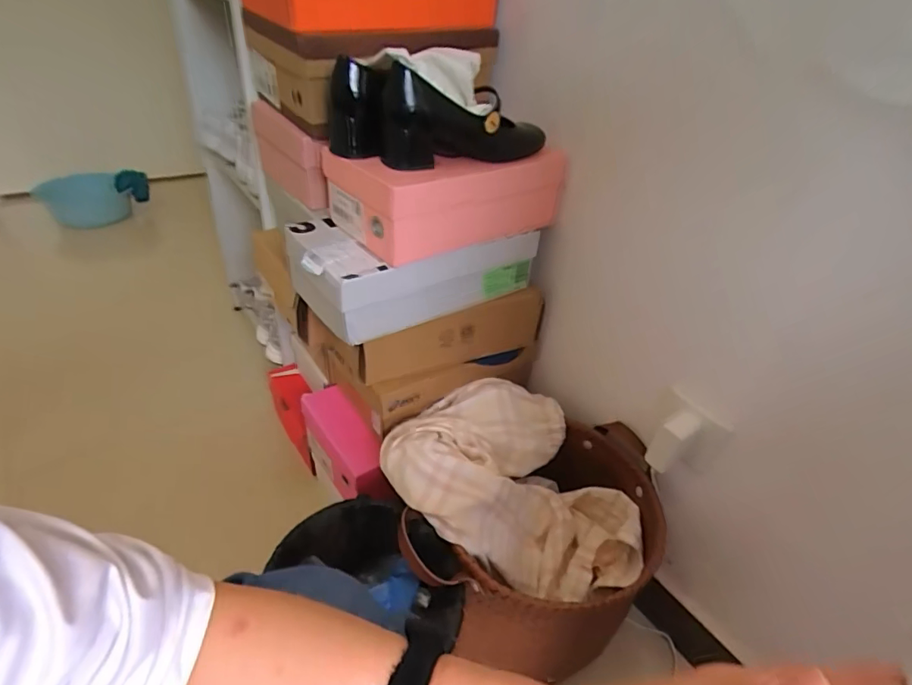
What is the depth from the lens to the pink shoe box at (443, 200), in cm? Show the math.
Edges: (328, 208), (558, 206)
Actual span across the line of sight ≈ 30.5 cm
Span in the image = √((558 - 328)² + (208 - 206)²) = 230 px
Focal length ≈ 500 px
Depth = focal length × actual span / span in the image = 500 × 30.5 / 230 = 66.3 cm
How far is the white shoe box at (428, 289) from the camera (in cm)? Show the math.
Edges: (290, 269), (527, 285)
Actual span across the line of sight ≈ 32.9 cm
Span in the image = √((527 - 290)² + (285 - 269)²) = 238 px
Depth = focal length × actual span / span in the image = 500 × 32.9 / 238 = 69.1 cm
